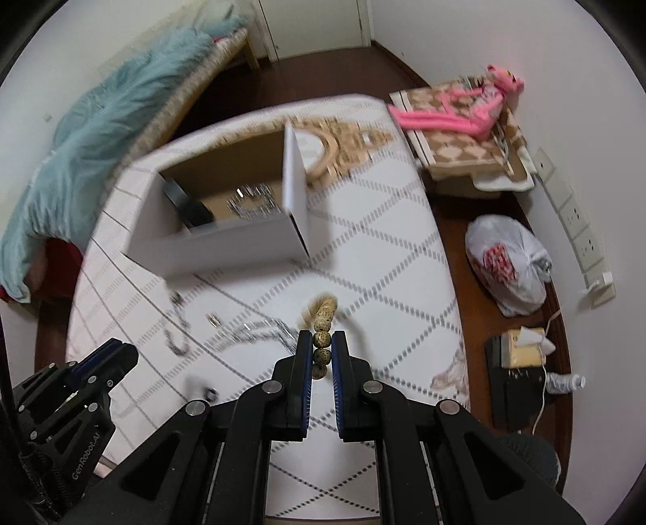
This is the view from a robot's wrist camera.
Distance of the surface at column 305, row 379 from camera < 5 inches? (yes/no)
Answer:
Yes.
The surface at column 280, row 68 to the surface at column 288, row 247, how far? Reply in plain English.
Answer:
They're about 83.7 inches apart.
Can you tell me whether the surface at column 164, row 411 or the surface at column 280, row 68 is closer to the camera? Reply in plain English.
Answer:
The surface at column 164, row 411, by the look of it.
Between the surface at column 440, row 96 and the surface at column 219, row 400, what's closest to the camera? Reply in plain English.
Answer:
the surface at column 219, row 400
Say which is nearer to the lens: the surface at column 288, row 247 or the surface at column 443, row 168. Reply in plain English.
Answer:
Going with the surface at column 288, row 247.
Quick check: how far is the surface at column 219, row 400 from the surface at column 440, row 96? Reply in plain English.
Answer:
roughly 39.2 inches
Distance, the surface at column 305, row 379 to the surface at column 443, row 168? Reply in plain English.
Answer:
I get 25.5 inches.
